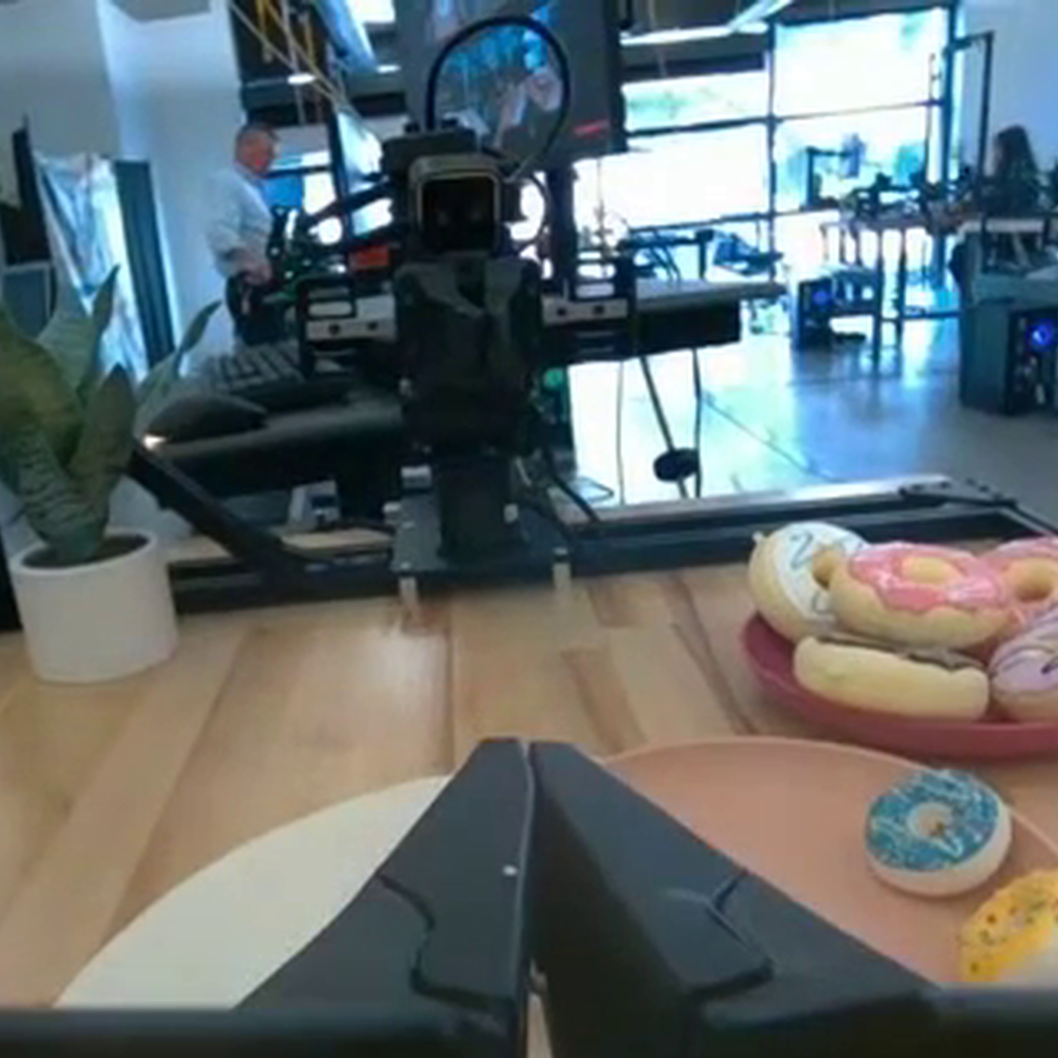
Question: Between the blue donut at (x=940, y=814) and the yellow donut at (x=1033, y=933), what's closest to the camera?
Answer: yellow donut

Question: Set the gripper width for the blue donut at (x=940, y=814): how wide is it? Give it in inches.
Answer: 1.7

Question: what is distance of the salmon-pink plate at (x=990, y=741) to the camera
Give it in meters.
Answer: 0.452

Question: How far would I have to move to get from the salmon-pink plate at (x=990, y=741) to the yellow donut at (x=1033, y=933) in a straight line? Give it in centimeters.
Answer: 16.8

